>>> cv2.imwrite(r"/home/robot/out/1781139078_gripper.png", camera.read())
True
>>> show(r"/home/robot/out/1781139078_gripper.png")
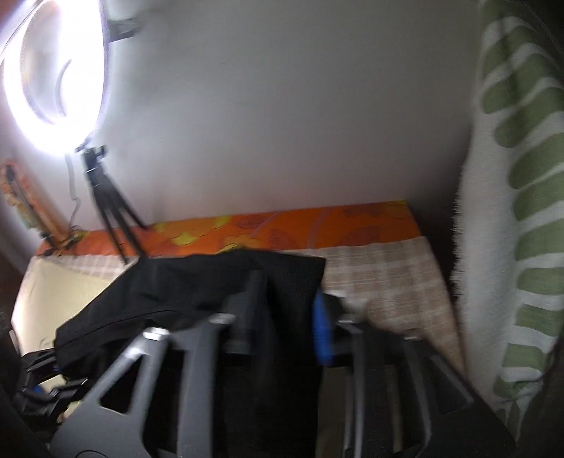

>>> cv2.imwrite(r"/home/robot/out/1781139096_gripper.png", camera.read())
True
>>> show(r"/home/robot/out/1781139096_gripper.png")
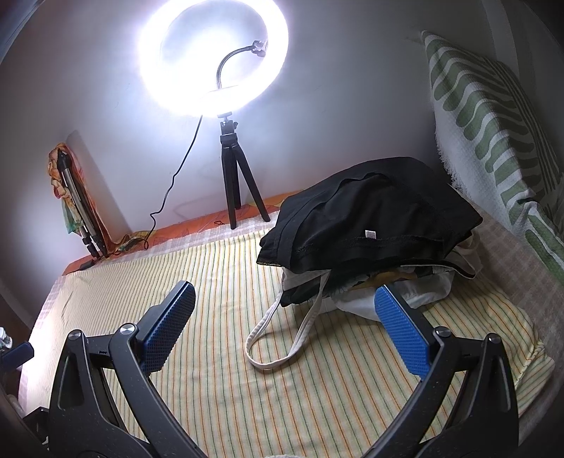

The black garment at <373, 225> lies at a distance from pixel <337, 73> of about 34.4 centimeters.
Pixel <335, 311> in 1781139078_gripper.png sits 9.1 centimeters from the camera.
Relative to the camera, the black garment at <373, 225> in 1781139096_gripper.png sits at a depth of 22.4 centimeters.
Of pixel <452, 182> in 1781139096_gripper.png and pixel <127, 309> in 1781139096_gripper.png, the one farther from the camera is pixel <452, 182> in 1781139096_gripper.png.
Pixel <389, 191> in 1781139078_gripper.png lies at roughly 31.6 centimeters from the camera.
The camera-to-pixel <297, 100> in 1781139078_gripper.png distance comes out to 22.3 centimeters.
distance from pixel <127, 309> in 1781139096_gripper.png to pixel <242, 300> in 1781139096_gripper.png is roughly 22.1 centimeters
